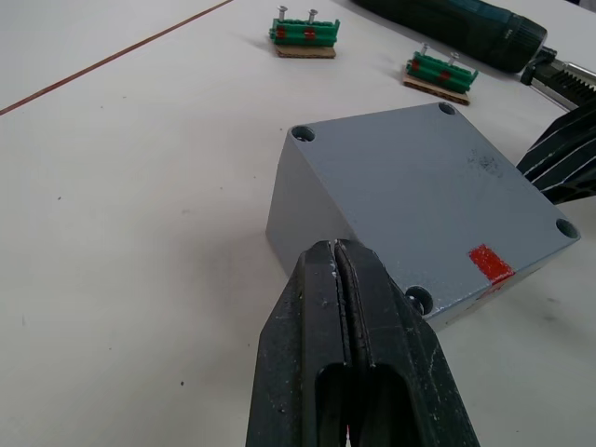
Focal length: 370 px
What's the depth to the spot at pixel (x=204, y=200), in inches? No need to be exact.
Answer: 6 inches
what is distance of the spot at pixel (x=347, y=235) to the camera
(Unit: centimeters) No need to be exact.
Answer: 10 centimeters
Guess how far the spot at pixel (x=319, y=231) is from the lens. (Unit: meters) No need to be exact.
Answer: 0.12 meters
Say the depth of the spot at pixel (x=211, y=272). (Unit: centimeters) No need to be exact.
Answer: 14 centimeters
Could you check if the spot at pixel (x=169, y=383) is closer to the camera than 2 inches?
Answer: no
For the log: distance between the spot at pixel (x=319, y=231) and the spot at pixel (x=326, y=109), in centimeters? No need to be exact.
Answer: 12 centimeters
